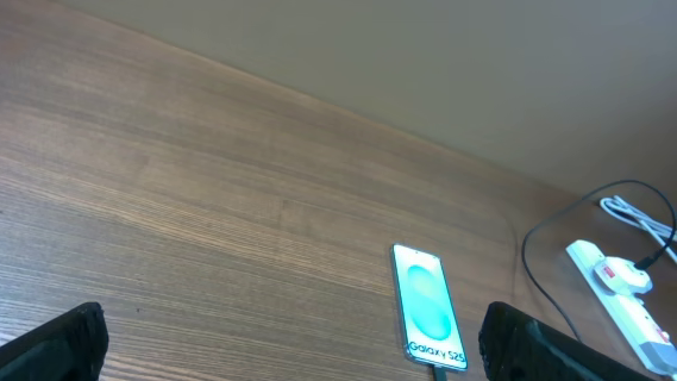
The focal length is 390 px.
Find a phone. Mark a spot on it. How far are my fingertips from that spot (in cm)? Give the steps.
Where the fingertips would meet: at (293, 323), depth ≈ 9.5 cm
Phone: at (434, 348), depth ≈ 38.8 cm
Forward = object depth − fingertip depth = 38.8 − 9.5 = 29.3 cm
Right of the fingertips ≈ 14.0 cm
Down from the fingertips ≈ 13.0 cm
Distance = √(forward² + right² + down²) = √(29.3² + 14.0² + 13.0²) = 35.0 cm
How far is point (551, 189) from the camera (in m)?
0.795
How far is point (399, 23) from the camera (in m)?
0.601
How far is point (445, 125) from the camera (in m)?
0.722
